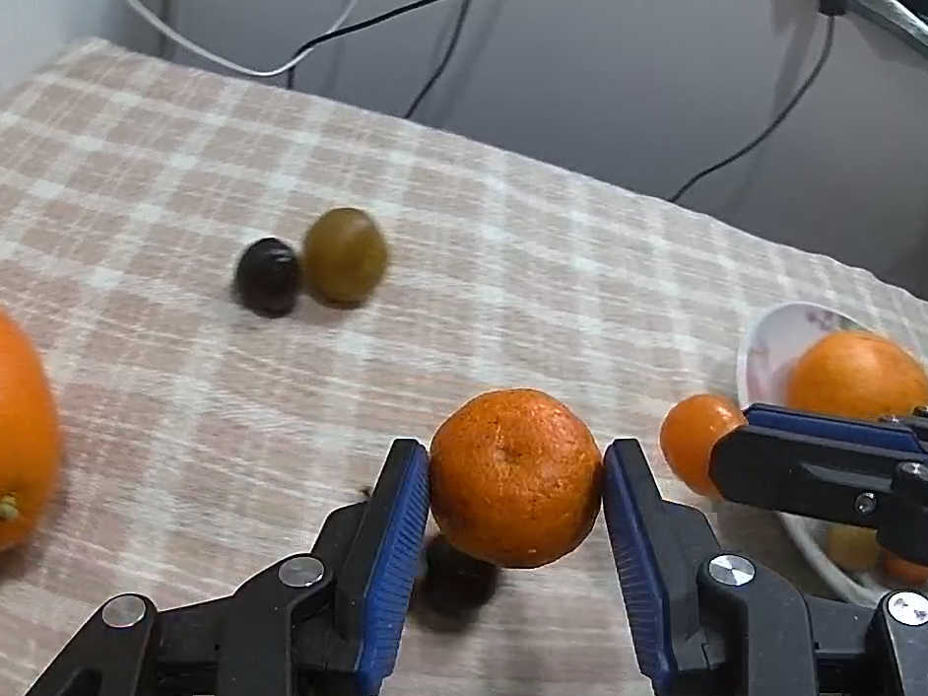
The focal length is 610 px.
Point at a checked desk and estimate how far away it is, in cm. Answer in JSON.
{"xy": [134, 198], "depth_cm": 21.4}
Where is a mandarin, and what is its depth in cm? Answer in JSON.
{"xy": [515, 479], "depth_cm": 12.0}
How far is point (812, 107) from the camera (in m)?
0.49
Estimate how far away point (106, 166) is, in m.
0.22
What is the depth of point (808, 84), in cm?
47.7
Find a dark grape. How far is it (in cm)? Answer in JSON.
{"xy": [456, 583], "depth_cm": 16.5}
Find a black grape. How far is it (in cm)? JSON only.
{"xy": [267, 277], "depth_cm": 19.8}
